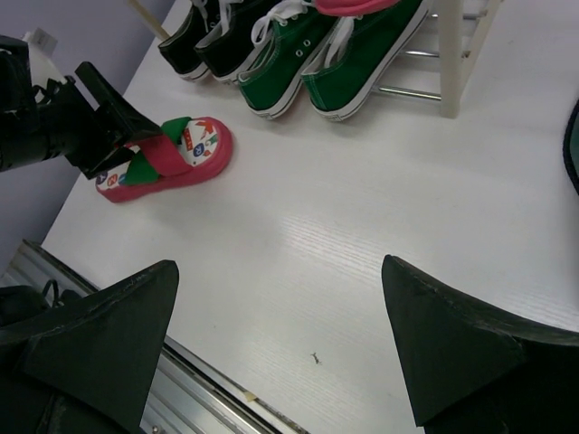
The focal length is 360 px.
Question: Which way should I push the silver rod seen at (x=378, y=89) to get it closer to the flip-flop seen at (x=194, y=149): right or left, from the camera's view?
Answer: Left

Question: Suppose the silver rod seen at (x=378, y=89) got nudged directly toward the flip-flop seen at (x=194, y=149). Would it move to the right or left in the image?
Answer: Left

